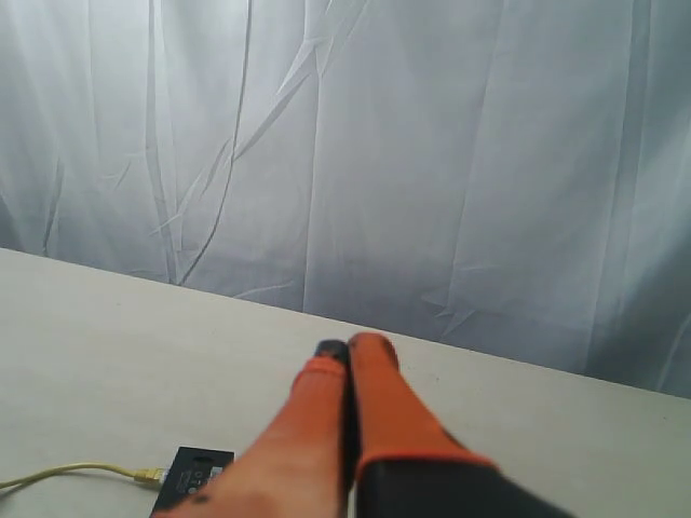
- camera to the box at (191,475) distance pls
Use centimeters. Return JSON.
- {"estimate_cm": 48.4}
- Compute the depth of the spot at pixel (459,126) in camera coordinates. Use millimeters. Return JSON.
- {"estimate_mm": 818}
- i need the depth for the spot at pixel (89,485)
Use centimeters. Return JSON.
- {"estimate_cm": 49.2}
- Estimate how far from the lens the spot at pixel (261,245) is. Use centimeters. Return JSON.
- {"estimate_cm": 97.5}
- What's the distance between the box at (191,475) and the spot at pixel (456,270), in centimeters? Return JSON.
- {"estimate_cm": 54.7}
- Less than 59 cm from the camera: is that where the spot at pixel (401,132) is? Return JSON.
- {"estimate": false}
